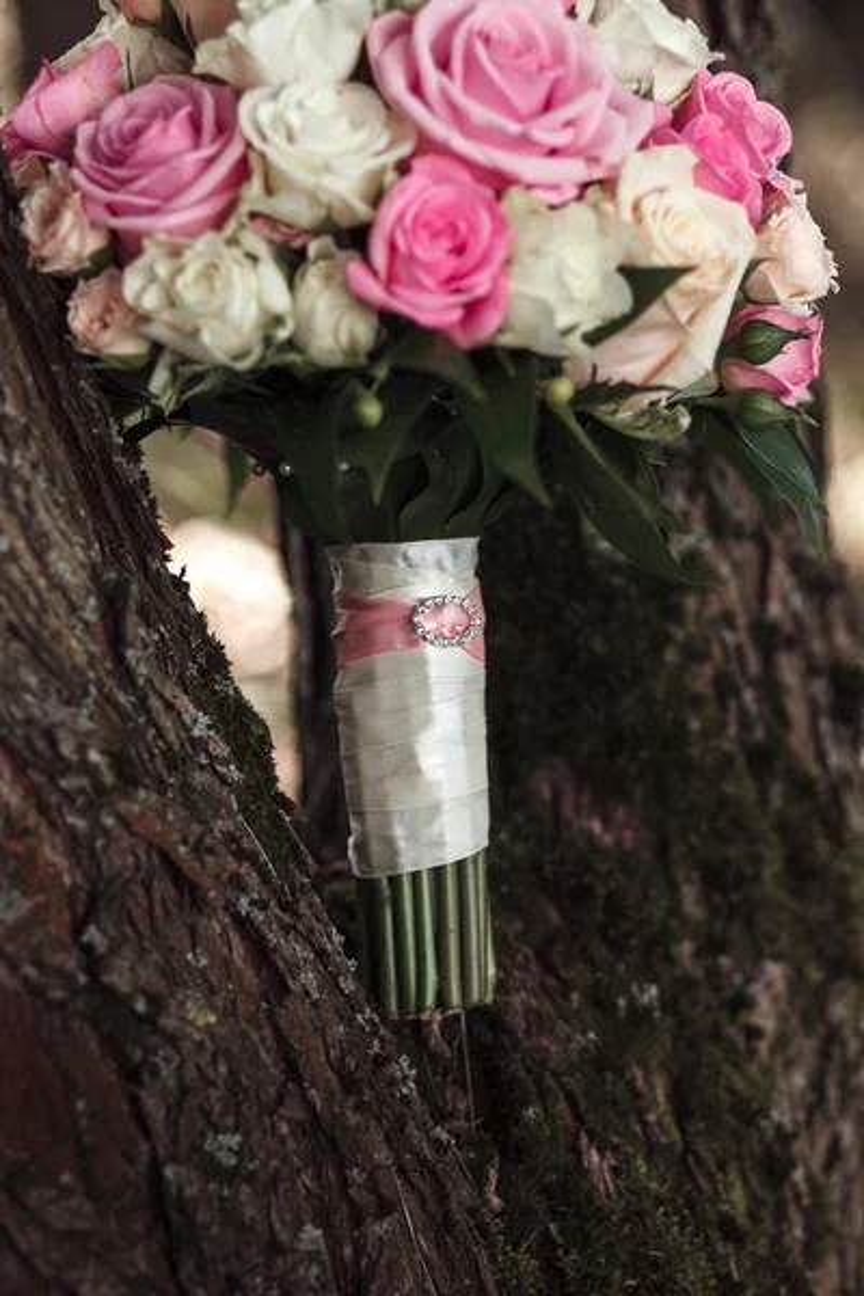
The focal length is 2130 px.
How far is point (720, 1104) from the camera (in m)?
0.799
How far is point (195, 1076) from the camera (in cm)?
56.2
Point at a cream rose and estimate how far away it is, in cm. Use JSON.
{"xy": [675, 245], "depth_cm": 57.8}
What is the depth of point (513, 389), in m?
0.575
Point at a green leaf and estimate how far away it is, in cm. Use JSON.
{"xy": [608, 497], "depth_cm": 62.9}
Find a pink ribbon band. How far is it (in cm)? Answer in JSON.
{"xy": [407, 625], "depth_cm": 66.2}
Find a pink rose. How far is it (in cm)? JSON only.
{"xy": [439, 253], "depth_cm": 55.4}
